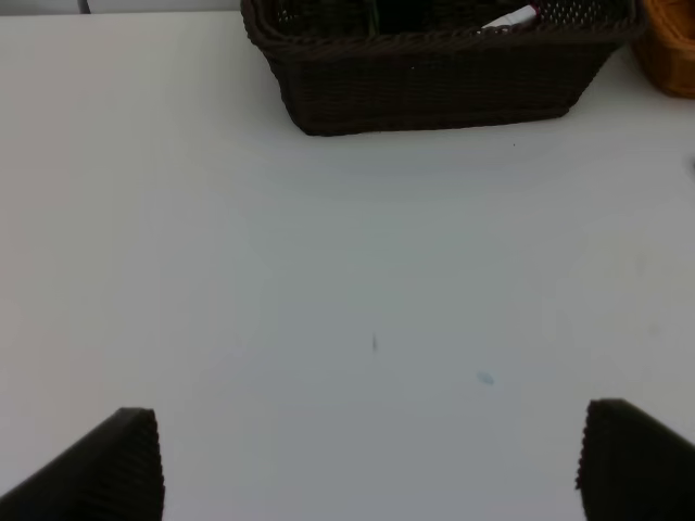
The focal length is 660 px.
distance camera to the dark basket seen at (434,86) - 497 mm
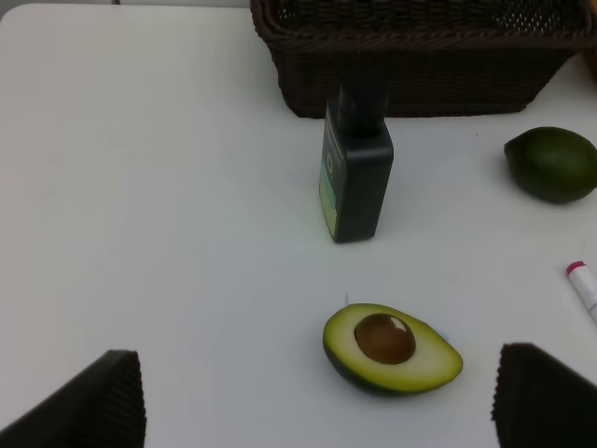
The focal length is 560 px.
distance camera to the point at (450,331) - 421 mm
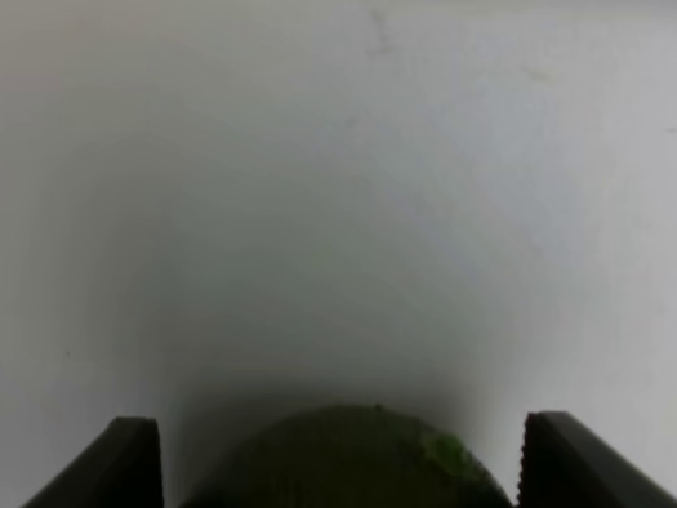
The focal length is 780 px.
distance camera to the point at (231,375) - 142 mm
